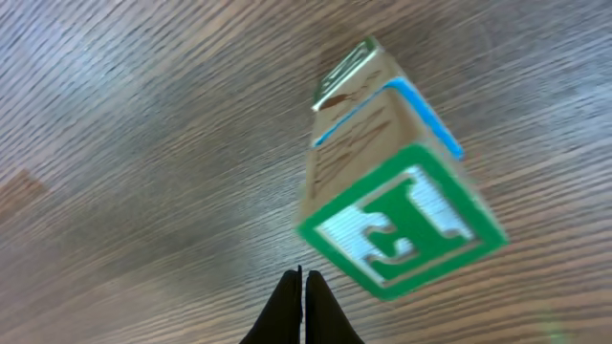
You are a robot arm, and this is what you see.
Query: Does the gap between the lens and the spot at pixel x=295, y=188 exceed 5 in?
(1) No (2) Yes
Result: (2) Yes
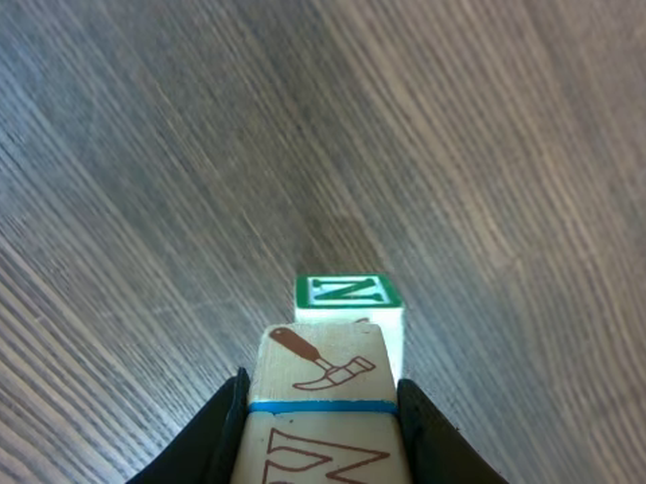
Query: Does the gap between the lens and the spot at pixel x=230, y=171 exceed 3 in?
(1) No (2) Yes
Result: (2) Yes
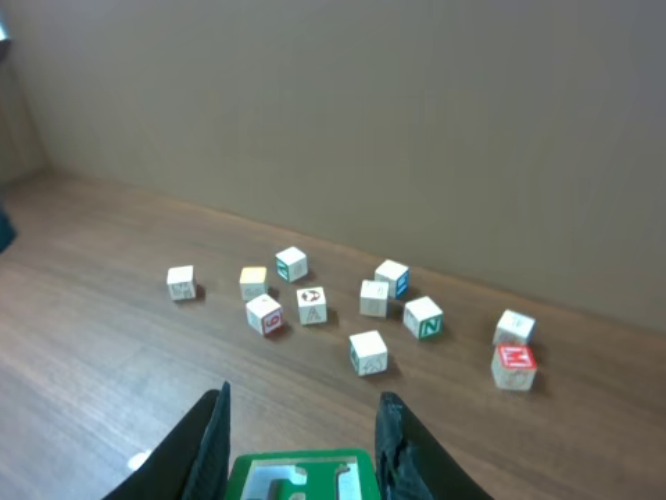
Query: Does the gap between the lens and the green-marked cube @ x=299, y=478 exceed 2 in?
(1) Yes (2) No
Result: (1) Yes
